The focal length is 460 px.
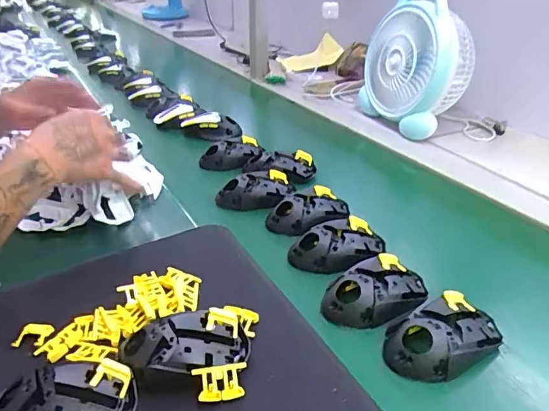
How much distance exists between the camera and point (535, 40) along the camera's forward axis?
1.635 meters

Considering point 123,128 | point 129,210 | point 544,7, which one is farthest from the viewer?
point 544,7

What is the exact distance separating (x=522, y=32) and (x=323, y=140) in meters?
0.963

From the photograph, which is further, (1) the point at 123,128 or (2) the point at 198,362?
(1) the point at 123,128

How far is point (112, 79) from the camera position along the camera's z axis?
120.7 centimetres

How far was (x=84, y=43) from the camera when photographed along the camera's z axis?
1.326 meters

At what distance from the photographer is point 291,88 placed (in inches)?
48.26

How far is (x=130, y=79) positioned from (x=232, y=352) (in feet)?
3.161

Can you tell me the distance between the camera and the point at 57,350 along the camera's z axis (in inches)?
16.51

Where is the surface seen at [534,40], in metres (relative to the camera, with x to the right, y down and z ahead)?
(0.904, -0.575, 1.635)

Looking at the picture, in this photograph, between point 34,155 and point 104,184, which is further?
point 104,184

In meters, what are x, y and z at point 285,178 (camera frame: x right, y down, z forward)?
(0.017, -0.042, 0.715)

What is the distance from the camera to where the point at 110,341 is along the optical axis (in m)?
0.423

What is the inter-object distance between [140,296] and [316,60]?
122.0cm

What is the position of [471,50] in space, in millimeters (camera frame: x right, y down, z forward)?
(354, -280, 841)

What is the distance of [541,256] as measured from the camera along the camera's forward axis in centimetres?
72.1

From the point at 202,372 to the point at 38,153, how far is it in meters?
0.292

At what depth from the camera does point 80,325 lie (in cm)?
44.1

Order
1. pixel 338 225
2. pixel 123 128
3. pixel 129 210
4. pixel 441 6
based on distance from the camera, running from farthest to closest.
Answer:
pixel 123 128 → pixel 441 6 → pixel 129 210 → pixel 338 225

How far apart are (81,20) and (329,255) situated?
1.618 m

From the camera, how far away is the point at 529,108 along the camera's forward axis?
5.682ft

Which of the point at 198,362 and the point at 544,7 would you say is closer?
the point at 198,362

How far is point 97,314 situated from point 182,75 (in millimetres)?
1625
